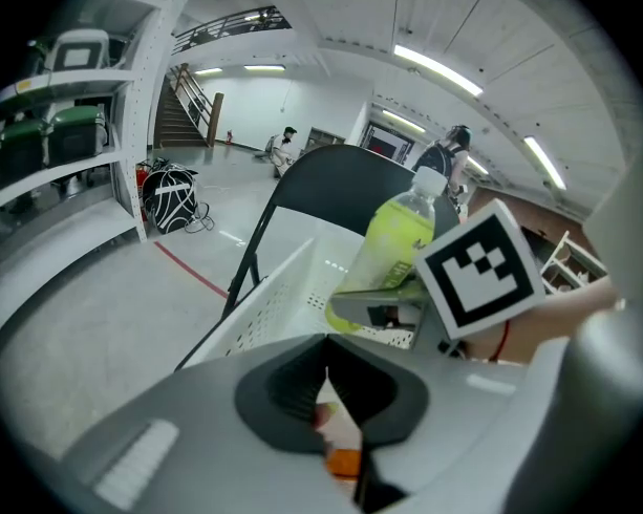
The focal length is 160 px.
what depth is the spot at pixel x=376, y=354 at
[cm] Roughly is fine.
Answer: 7cm
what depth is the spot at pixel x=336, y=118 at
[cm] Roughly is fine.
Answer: 293cm
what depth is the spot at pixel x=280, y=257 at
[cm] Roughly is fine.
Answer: 118cm
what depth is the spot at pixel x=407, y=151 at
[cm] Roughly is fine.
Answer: 476cm
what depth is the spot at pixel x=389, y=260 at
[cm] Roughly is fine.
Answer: 13cm
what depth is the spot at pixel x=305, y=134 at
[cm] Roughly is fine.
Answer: 324cm
